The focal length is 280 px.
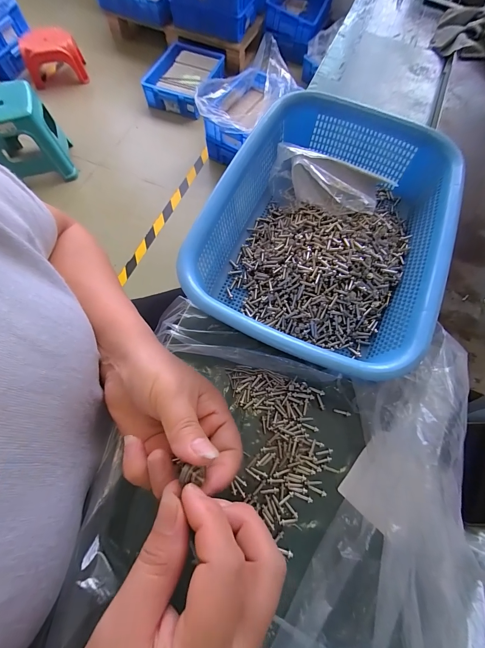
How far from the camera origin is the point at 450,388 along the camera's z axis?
19.2 cm

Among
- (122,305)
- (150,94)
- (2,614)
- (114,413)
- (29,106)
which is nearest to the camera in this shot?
(2,614)

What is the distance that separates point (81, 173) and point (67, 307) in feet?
5.076

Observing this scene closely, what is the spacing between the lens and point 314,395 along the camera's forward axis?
0.852ft

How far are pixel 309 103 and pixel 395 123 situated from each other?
9.6 centimetres

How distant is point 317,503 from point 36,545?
0.622 feet

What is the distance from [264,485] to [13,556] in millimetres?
159

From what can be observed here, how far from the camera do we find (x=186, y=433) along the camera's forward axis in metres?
0.183

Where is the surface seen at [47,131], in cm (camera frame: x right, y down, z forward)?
(-81.2, -80.4, 123.0)

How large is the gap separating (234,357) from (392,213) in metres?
0.255

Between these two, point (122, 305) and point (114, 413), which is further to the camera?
point (122, 305)

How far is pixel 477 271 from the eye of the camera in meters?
0.295

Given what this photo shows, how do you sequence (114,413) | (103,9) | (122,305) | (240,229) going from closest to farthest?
1. (114,413)
2. (122,305)
3. (240,229)
4. (103,9)

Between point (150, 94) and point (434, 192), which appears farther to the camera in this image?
point (150, 94)

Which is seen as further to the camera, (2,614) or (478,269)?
(478,269)

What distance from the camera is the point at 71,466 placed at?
19.7 centimetres

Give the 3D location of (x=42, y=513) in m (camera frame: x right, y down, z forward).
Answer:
(-0.115, 0.110, 0.169)

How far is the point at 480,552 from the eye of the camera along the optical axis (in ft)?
0.683

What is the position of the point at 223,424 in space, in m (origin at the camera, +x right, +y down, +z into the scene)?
(-0.014, 0.075, 0.212)

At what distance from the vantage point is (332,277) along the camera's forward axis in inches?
10.38

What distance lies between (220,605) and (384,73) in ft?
2.157

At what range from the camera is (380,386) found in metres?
0.234

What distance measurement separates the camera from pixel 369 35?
489mm
